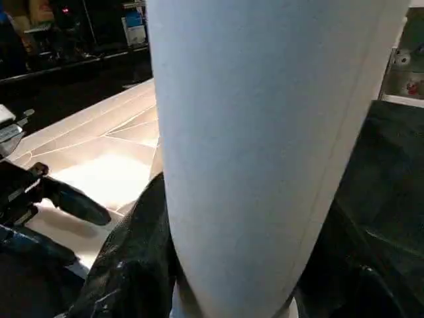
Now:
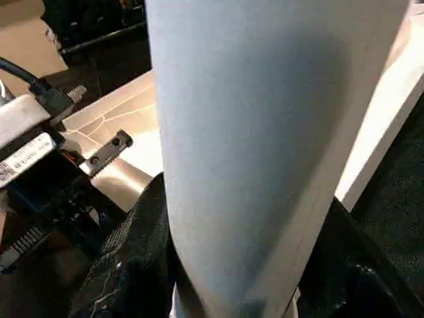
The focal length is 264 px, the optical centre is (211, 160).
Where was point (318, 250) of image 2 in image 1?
on the gripper
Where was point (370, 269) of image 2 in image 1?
on the gripper
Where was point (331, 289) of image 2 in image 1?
on the gripper
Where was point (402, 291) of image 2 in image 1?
on the gripper
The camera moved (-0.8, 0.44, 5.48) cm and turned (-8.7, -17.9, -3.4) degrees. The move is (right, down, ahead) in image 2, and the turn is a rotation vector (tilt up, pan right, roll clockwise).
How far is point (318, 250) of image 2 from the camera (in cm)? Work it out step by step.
In image 1: it moves with the camera, so can't triangulate
Depth by eye ≈ 6.9 cm
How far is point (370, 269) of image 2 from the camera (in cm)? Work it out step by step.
In image 1: it moves with the camera, so can't triangulate
Depth by eye ≈ 5.8 cm
